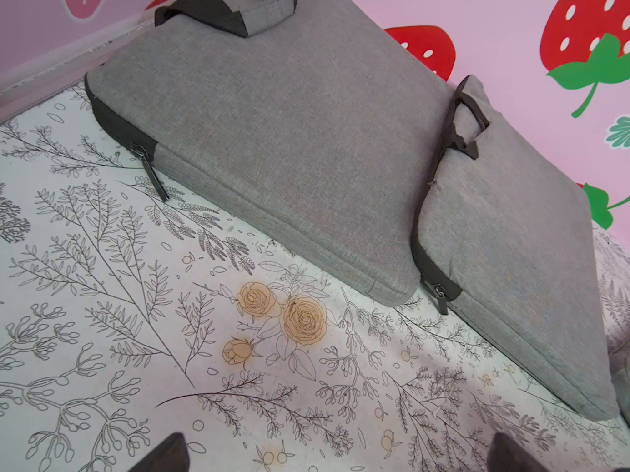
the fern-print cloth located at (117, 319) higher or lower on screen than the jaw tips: Higher.
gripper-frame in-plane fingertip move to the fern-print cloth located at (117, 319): Left 0.140m, down 0.022m.
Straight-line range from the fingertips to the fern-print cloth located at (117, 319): 0.169m.
